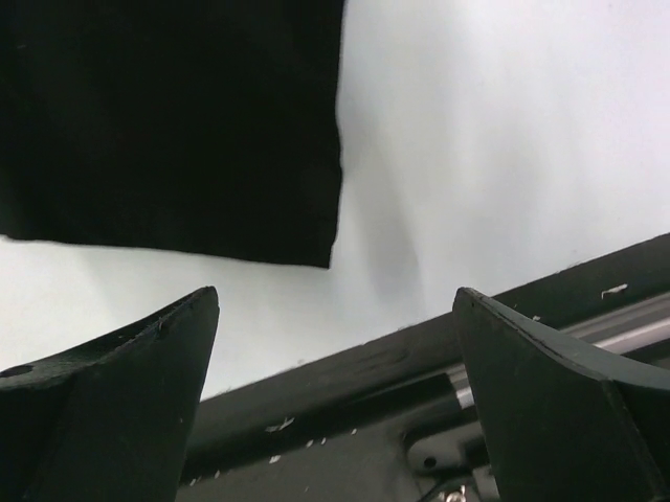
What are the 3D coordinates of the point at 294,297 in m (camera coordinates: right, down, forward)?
(-0.021, 0.020, 0.190)

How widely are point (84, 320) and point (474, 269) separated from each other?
0.185m

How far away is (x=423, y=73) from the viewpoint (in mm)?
167

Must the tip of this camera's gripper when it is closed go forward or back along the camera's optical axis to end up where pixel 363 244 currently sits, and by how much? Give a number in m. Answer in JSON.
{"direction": "forward", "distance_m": 0.035}

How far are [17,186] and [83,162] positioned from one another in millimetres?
29

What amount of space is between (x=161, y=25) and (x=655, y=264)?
24.4 centimetres

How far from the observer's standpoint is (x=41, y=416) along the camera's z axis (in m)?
0.062

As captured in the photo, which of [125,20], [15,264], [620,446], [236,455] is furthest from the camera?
[236,455]

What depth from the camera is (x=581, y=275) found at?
19.5 cm

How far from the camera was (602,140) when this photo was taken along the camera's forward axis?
0.175m

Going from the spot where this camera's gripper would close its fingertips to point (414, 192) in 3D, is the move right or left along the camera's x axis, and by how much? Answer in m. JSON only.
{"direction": "right", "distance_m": 0.034}

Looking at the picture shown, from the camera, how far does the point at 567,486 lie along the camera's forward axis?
79mm

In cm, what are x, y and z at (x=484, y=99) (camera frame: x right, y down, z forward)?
(6.0, -6.4, 17.0)

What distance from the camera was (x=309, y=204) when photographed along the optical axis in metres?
0.174

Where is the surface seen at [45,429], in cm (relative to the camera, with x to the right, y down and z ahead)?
(-4.6, 2.7, 6.3)

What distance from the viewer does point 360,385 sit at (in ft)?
0.667

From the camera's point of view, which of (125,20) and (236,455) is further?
(236,455)

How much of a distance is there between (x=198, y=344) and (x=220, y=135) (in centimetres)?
8.4

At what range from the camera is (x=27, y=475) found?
0.063m

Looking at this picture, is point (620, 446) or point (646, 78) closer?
point (620, 446)

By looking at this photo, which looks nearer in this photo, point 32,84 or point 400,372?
point 32,84

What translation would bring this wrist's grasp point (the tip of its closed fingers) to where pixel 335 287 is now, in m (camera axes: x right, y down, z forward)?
(-0.001, -0.002, 0.040)

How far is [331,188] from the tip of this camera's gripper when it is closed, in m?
0.051

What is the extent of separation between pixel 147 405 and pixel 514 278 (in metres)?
0.159

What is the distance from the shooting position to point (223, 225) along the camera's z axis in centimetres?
17.4

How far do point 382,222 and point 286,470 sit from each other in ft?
0.446

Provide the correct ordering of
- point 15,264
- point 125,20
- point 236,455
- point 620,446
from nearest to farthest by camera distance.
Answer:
1. point 620,446
2. point 125,20
3. point 15,264
4. point 236,455
